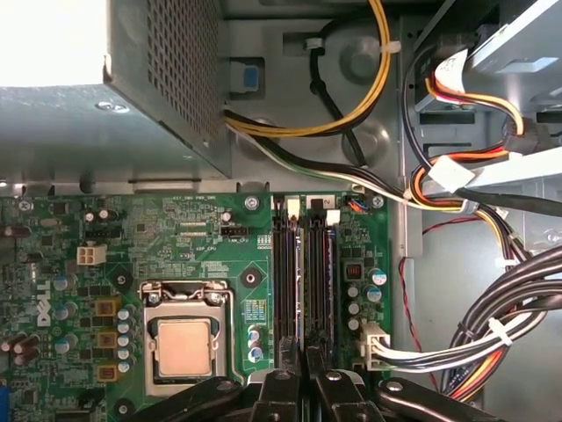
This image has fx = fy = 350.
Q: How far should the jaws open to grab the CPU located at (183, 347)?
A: 0.031 meters
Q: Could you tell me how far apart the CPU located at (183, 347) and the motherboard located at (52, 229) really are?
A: 0.103 meters
